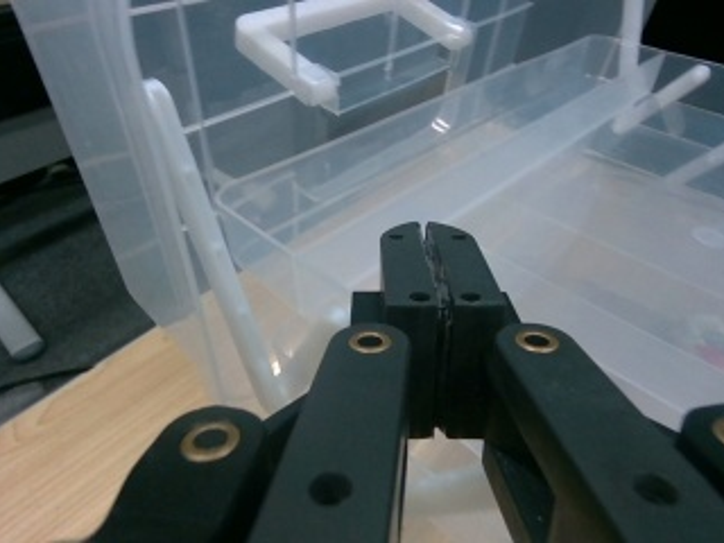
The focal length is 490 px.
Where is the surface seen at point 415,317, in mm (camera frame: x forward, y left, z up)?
(86, -9, -8)

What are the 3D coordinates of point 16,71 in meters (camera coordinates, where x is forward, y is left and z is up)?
(1.527, 1.040, 0.605)

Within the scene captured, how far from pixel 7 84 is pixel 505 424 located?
1894 millimetres

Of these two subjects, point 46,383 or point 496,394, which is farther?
point 46,383

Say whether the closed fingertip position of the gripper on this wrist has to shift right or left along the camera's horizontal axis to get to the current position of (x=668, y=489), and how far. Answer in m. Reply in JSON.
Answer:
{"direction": "right", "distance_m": 0.016}

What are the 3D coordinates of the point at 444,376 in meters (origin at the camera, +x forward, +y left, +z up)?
(0.089, -0.015, -0.019)

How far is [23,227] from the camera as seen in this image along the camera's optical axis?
1625mm

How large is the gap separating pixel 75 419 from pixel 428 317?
1.071 ft

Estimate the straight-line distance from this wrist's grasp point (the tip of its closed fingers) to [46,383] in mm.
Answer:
1309

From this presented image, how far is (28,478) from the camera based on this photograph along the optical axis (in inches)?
11.79

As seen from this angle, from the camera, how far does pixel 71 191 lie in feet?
5.845

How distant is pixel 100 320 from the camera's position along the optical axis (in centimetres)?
130.8

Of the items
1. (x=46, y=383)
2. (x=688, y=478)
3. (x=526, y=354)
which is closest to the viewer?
(x=688, y=478)

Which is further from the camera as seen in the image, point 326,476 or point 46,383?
point 46,383

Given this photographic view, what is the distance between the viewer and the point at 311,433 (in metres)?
0.059

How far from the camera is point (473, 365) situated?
8.7 centimetres

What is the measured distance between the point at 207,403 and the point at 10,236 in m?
1.611

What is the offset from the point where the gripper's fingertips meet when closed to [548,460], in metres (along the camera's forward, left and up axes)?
(-0.052, -0.007, -0.021)

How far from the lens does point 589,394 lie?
63mm

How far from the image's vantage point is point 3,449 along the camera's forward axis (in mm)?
316

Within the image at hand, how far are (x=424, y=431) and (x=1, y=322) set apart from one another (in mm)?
1482

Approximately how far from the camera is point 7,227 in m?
1.626

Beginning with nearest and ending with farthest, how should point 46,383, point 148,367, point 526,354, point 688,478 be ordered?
point 688,478
point 526,354
point 148,367
point 46,383

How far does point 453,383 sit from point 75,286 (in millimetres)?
1550

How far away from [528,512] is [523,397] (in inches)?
0.71

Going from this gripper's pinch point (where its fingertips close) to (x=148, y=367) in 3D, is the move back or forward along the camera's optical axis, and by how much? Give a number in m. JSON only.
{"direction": "forward", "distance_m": 0.249}

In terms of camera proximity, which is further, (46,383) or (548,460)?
(46,383)
